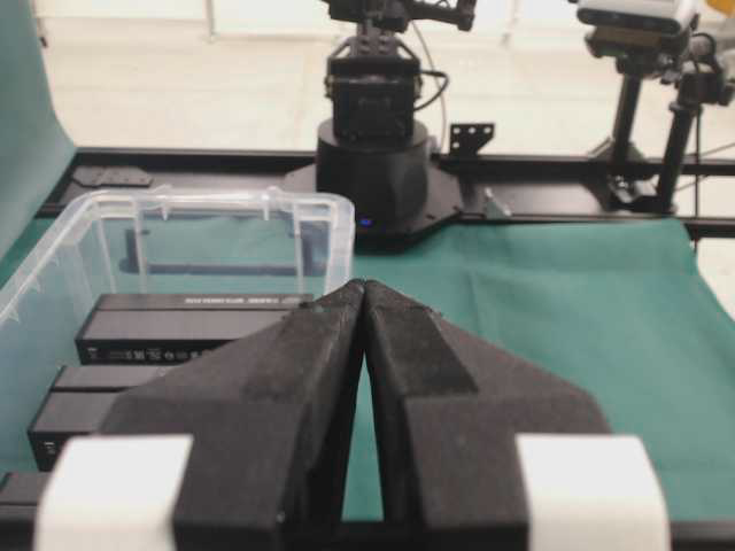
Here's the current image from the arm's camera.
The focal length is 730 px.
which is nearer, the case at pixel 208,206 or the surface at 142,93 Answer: The case at pixel 208,206
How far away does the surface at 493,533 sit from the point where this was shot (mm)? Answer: 67 millimetres
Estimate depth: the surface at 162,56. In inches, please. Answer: 105 inches
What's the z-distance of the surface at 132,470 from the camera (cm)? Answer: 7 centimetres
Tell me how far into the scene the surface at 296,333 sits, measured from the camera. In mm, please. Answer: 120 millimetres
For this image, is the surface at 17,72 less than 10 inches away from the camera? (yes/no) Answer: No
